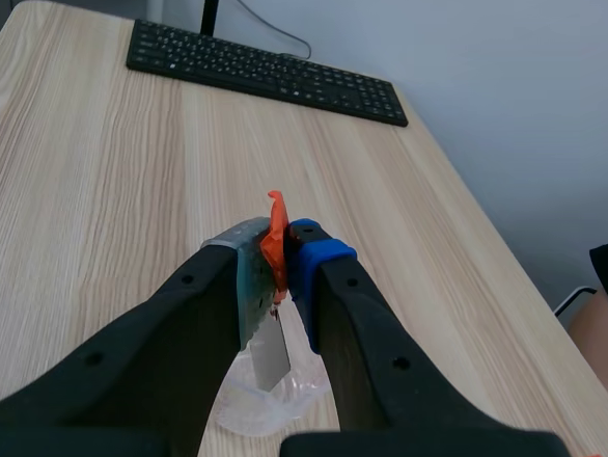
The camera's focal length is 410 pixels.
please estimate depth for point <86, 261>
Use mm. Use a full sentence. The distance between the lens and point <86, 261> is 318 mm.
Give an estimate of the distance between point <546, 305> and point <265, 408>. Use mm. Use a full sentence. The real-world distance between point <546, 305> and point <265, 408> is approximately 361 mm.
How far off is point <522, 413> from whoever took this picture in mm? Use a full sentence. The camera is separated from point <522, 413> by 345 mm.
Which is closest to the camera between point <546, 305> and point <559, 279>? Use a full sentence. Between point <559, 279> and point <546, 305>, the nearer to the camera turns out to be point <546, 305>.
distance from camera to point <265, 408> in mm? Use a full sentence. The picture puts point <265, 408> at a depth of 263 mm.
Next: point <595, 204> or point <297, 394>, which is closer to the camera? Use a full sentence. Between point <595, 204> and point <297, 394>, the lens is nearest to point <297, 394>.
